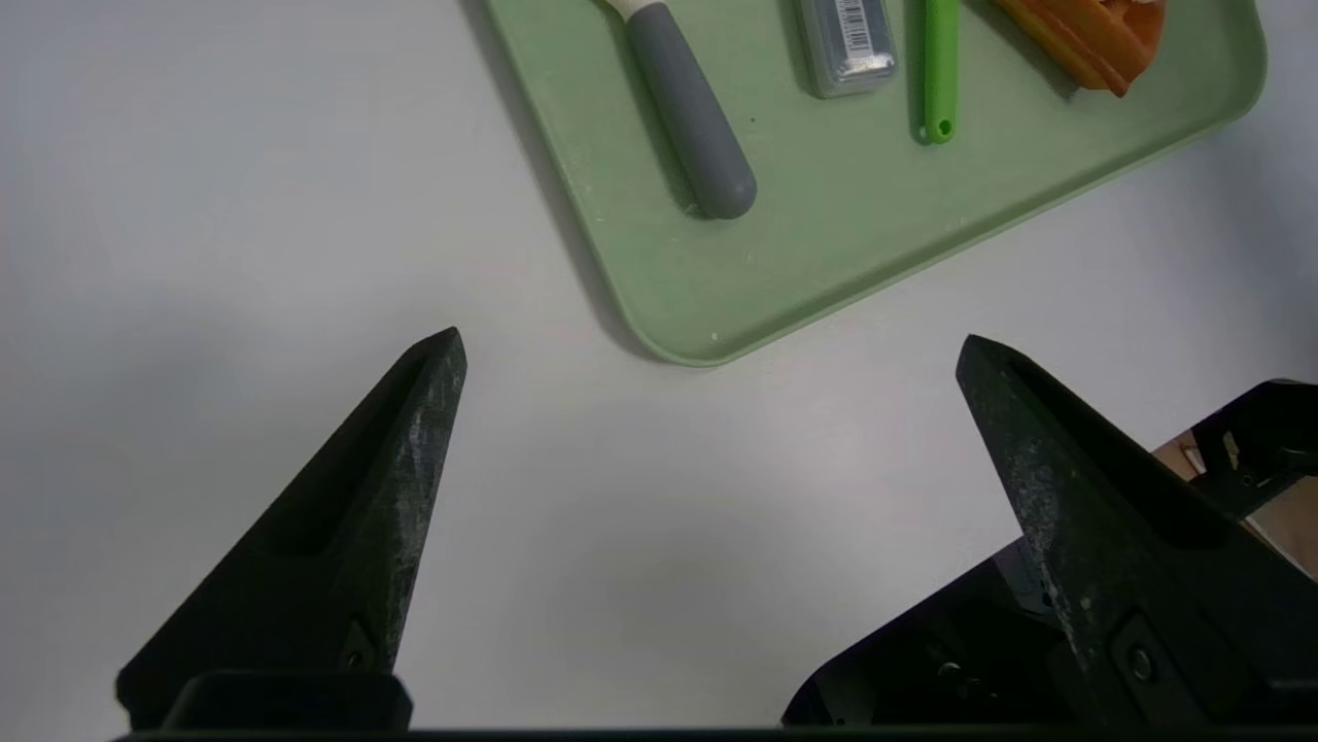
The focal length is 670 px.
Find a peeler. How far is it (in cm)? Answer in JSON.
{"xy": [691, 108], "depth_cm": 25.4}
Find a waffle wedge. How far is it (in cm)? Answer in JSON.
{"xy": [1098, 41], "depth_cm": 29.6}
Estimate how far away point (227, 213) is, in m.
0.23
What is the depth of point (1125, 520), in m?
0.08
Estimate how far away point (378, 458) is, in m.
0.09
